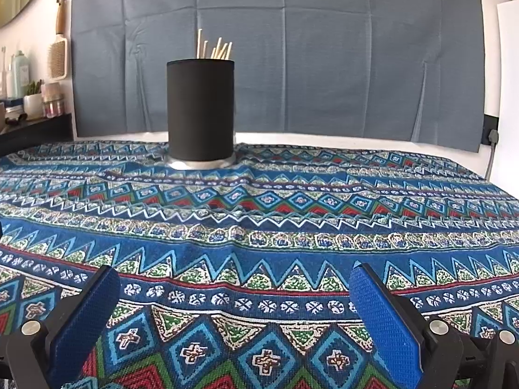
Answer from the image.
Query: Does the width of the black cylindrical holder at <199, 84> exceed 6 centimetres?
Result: yes
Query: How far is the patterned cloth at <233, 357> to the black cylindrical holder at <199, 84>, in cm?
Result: ~35.7 centimetres
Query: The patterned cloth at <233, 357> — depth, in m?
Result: ~0.127 metres
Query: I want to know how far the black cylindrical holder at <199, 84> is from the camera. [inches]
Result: ~15.4 inches
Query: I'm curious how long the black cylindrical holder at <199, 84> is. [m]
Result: ~0.153 metres
